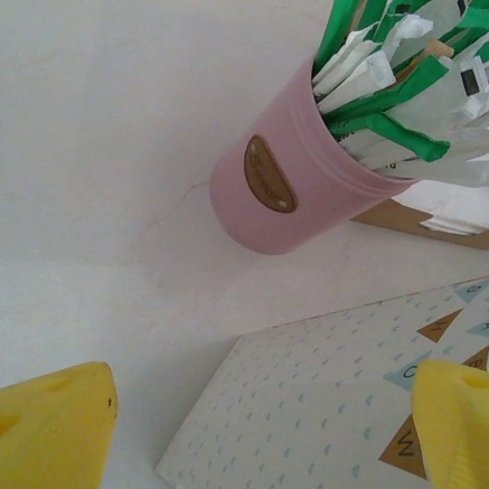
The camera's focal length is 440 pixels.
1. What's the spacing between the jaw tips and the pink cup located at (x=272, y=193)?
It measures 21 centimetres.
